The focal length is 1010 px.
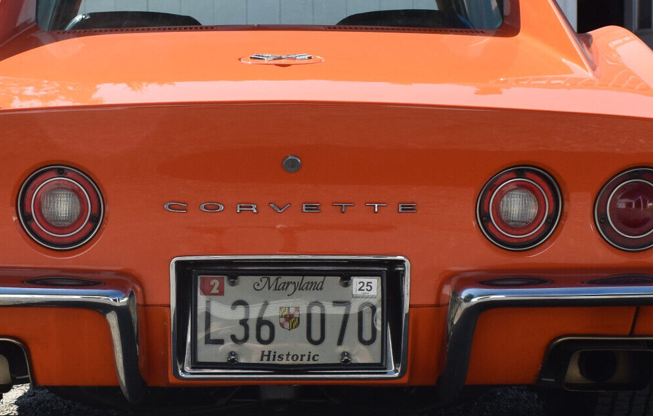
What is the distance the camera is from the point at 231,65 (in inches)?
89.1

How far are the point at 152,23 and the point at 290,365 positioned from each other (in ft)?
3.93

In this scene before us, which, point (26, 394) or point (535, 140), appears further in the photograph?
point (26, 394)

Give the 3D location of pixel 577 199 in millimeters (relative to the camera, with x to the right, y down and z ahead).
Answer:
(511, -17, 2086)

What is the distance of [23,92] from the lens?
211 cm

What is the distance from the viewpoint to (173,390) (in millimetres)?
2294

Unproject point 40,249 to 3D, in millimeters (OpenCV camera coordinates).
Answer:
(-580, 84, 2038)

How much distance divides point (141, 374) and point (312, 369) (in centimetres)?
35

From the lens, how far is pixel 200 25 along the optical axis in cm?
278

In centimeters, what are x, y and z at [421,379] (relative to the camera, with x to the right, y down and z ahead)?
(20, 36, 213)

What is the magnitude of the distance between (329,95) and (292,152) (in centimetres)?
14

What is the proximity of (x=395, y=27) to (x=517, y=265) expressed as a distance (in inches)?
37.4

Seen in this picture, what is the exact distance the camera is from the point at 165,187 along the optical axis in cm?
202

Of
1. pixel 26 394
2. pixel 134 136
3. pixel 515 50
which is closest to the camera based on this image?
pixel 134 136

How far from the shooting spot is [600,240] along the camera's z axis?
6.93ft

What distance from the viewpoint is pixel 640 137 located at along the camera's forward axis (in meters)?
2.08

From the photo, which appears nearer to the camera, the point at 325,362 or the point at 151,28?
the point at 325,362

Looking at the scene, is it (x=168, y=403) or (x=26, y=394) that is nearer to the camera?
(x=168, y=403)

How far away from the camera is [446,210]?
2.06 m

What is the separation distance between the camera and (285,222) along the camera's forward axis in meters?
2.03

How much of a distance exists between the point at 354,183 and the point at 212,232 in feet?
0.99

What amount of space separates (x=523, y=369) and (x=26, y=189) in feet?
3.62

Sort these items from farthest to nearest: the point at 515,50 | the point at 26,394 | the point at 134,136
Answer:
the point at 26,394 → the point at 515,50 → the point at 134,136
